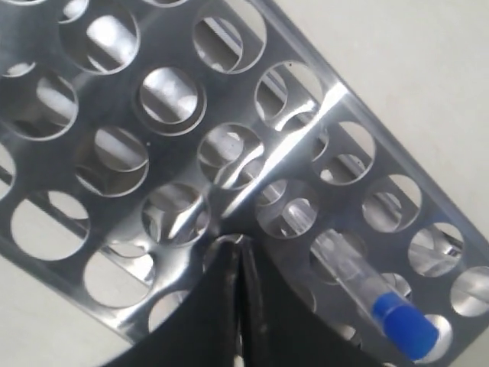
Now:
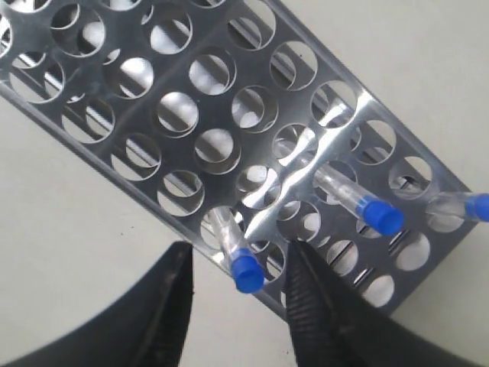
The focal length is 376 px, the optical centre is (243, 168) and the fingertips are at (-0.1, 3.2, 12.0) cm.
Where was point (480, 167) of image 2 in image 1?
out of view
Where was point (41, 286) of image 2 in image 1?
out of view
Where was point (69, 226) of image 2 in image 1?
out of view
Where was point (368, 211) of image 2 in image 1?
[392, 321]
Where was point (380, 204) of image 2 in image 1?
[409, 311]
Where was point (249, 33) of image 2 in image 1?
[229, 36]
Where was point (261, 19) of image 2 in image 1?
[247, 24]
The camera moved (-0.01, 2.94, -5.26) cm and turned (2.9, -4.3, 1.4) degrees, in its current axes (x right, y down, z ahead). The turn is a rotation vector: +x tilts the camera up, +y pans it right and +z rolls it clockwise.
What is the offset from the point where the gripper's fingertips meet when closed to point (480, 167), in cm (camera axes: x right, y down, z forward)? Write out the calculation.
Same point in image 1: out of view, so can't triangulate
Depth: about 28.2 cm
Right of the camera: about 17.6 cm
Down from the camera: about 0.0 cm
From the fingertips = (right, down, depth) - fingertips = (17.6, 0.0, 28.2) - (-0.1, 3.2, 12.0) = (17.7, -3.2, 16.2) cm
Between the fingers? no
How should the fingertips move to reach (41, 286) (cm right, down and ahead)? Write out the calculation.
Same point in image 1: out of view, so can't triangulate
Depth: about 25.8 cm
Right of the camera: about -13.7 cm
Down from the camera: about 8.0 cm
From the fingertips = (right, down, depth) - fingertips = (-13.7, 8.0, 25.8) - (-0.1, 3.2, 12.0) = (-13.6, 4.8, 13.8) cm
Between the fingers? no
